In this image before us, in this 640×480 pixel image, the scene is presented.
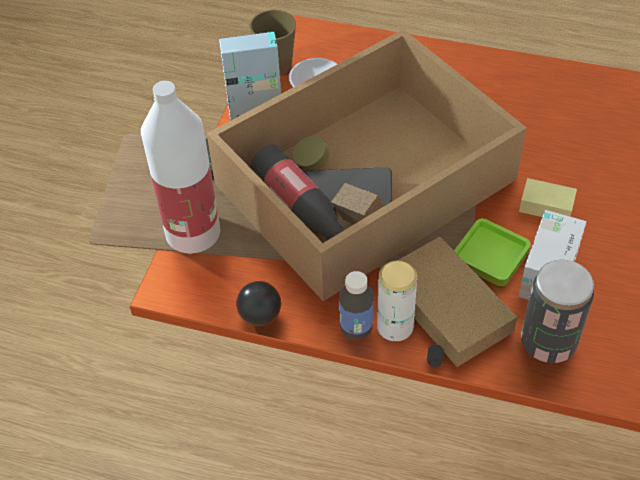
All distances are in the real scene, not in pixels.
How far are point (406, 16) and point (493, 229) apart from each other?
1.89 metres

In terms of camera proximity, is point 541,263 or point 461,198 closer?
point 541,263

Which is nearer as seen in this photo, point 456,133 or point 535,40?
point 456,133

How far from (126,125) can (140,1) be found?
592mm

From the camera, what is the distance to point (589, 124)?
5.691 ft

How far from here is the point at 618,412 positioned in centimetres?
139.0

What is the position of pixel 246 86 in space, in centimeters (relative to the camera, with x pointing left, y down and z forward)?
(12.2, -25.5, 166.8)

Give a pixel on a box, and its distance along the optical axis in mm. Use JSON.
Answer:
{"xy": [250, 71], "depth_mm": 1644}

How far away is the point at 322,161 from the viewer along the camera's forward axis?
64.85 inches

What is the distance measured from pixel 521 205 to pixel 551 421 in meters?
0.96

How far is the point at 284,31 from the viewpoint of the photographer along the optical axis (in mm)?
1825

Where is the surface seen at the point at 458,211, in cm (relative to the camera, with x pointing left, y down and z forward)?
(-22.1, -4.5, 160.2)

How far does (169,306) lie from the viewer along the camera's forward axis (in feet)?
4.99

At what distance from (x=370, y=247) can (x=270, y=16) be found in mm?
542

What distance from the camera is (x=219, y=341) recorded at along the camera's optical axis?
8.403 feet

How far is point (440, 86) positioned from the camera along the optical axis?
1.69 meters

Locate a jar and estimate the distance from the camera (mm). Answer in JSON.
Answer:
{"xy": [557, 310], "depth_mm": 1341}

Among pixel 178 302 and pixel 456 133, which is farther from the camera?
pixel 456 133

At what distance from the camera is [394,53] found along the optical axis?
1724mm
